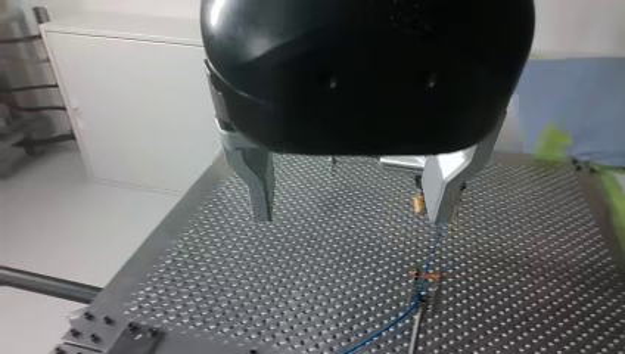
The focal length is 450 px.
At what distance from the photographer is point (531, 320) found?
25.10 inches

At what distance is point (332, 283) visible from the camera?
0.688 metres

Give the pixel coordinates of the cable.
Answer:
(391, 323)

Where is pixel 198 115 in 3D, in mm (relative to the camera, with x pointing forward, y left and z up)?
(1766, 470, 297)

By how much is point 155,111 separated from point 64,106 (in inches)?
27.19

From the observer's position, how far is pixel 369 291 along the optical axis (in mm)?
678

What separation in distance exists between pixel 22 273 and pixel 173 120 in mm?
1161

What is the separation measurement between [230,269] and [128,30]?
1316 millimetres

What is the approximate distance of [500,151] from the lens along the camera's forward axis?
1.122m

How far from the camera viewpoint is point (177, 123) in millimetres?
1807

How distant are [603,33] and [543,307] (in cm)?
116.6

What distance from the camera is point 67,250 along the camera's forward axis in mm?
1742

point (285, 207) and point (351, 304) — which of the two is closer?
point (351, 304)

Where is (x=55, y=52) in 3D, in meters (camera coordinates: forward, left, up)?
(1.756, 1.026, 0.543)

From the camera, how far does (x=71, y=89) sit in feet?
6.026

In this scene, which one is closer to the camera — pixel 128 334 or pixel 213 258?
pixel 128 334

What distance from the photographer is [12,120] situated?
2.188 metres

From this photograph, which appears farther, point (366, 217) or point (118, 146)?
point (118, 146)

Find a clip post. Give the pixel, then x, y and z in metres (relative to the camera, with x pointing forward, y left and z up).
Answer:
[423,278], at (0.696, -0.165, -0.135)
